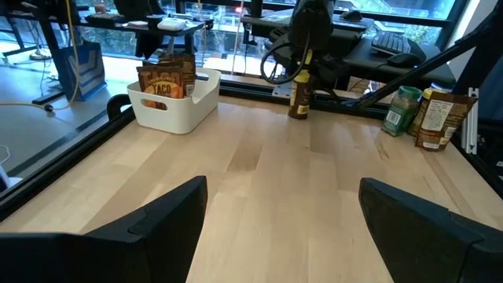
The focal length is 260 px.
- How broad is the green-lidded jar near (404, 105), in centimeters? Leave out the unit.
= 5.4
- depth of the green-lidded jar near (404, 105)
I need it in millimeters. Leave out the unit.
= 545
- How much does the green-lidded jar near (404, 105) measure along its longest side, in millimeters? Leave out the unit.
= 111
